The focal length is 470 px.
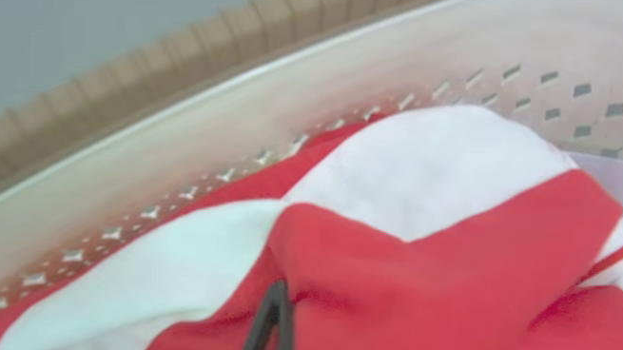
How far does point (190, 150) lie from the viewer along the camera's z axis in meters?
0.134

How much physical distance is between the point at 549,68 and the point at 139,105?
127mm

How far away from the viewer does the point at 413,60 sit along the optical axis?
153 mm

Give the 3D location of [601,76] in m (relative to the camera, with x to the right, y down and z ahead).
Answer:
(0.091, -0.030, 0.155)

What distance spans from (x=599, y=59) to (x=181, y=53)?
0.125m

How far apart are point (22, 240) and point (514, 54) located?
0.156m

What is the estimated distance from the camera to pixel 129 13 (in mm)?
272

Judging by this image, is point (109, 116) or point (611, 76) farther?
point (611, 76)

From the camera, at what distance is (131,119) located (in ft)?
0.381

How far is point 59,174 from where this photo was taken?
0.114m

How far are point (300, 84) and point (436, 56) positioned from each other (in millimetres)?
46

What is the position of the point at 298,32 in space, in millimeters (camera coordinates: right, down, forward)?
(-4, -35, 126)

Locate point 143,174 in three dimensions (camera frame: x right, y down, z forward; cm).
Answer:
(-4.7, 0.0, 13.0)

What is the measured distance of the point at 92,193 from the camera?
0.125m

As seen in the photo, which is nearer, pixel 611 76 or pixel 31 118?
pixel 31 118

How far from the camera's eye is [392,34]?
0.142m

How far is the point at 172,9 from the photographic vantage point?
0.908 feet

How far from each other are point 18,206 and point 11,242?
0.012 metres

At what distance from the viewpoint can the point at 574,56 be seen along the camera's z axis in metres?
0.155

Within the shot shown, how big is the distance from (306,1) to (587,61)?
0.093m
